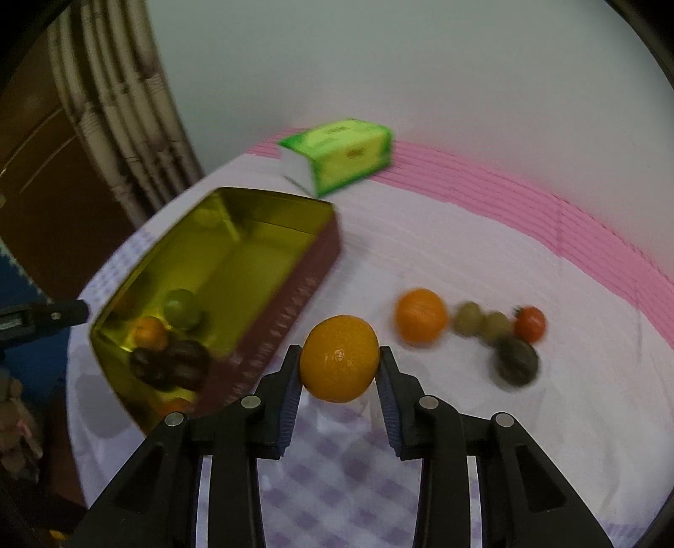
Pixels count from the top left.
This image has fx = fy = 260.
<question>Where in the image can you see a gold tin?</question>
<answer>column 269, row 229</answer>
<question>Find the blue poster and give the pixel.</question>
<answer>no blue poster visible</answer>
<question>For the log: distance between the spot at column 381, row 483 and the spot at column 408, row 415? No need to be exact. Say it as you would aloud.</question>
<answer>ten centimetres</answer>
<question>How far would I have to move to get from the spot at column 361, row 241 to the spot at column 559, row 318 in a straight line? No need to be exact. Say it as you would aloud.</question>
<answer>twenty-two centimetres</answer>
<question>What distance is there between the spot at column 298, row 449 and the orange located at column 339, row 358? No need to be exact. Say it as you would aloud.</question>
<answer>ten centimetres</answer>
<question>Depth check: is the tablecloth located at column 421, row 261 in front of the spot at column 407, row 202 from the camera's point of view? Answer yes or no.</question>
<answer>yes</answer>
